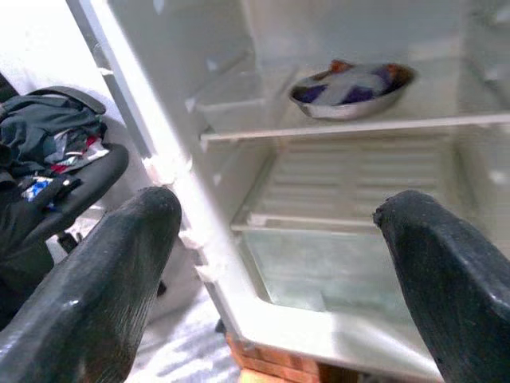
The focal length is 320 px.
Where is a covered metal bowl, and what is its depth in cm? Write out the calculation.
Location: (351, 84)
Endpoints: (291, 88), (402, 94)
Apparent size = √((402 - 291)² + (94 - 88)²) = 111 px
Physical size ≈ 15.0 cm
Depth = focal length · physical size / apparent size = 320 · 15.0 / 111 = 43.2 cm
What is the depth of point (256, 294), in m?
0.655
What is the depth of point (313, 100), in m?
0.420
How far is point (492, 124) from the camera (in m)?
0.367
